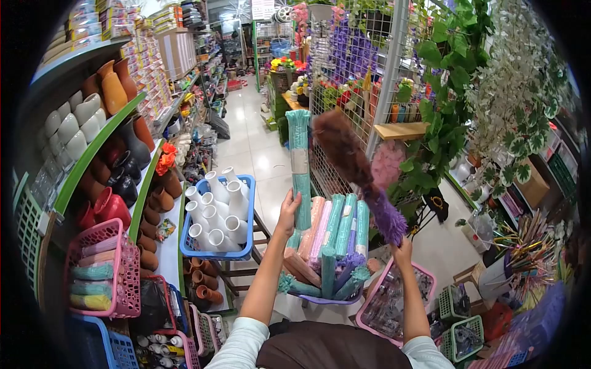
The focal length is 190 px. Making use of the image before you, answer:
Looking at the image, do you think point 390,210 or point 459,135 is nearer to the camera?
point 390,210

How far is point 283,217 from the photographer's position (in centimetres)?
45.1

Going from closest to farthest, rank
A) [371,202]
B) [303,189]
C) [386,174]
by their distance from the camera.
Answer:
1. [371,202]
2. [303,189]
3. [386,174]

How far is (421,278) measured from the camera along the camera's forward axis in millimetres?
734

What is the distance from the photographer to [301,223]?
0.482 meters

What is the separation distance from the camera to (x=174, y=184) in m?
1.027

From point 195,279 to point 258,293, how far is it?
3.054 feet

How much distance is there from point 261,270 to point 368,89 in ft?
2.623

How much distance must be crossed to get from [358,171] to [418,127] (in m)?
0.570

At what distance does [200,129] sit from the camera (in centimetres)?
196.0

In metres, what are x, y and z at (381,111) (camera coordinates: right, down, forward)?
(0.302, -0.288, 0.651)

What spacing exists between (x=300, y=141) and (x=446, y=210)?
1954mm

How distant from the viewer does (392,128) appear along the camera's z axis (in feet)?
2.205

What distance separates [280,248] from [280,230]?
0.043 meters

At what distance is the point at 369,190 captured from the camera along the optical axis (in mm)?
370

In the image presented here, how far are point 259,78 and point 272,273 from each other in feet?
13.248

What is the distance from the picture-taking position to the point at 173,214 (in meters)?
1.006

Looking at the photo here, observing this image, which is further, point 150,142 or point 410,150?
point 150,142

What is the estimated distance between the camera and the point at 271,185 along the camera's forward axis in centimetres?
221.1

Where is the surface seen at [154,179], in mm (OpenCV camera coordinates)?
(-907, -39, 893)

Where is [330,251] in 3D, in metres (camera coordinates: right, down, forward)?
(0.089, 0.212, 0.583)

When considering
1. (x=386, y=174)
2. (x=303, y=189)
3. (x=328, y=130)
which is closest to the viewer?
(x=328, y=130)
